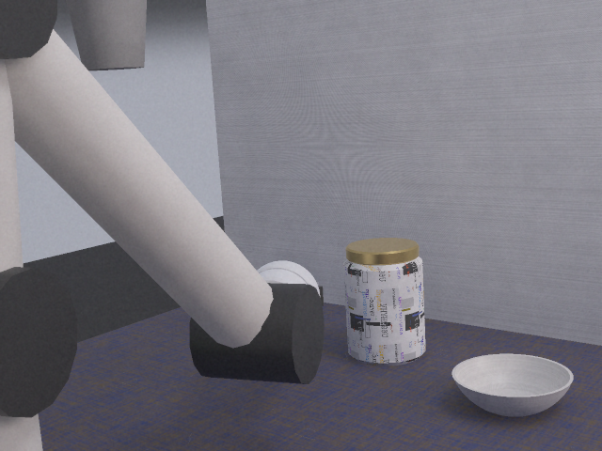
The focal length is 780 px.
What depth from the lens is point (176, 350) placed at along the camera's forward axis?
969mm

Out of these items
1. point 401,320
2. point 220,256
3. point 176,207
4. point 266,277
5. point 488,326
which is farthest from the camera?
point 488,326

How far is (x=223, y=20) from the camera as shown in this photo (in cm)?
116.7

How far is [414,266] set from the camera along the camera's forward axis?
33.80 inches

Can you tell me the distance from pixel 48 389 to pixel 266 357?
20.4 cm

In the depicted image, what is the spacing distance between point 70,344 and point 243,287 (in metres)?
0.157

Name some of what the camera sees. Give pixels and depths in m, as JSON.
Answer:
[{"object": "bowl", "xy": [513, 382], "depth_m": 0.781}, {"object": "jar", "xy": [385, 301], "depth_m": 0.852}]

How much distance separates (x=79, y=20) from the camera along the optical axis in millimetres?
678

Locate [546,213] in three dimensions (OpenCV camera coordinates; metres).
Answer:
(0.285, -0.014, 0.906)

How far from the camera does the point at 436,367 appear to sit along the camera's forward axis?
0.858m

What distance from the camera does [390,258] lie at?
0.848 meters

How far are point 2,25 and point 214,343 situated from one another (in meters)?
0.302

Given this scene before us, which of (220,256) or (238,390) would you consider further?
(238,390)

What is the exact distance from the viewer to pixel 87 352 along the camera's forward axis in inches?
38.70

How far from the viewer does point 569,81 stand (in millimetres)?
863

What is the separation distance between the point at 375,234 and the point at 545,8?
36.2cm

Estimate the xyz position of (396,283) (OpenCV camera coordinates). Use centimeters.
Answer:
(10.4, 6.3, 84.9)

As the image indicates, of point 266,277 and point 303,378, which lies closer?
point 303,378
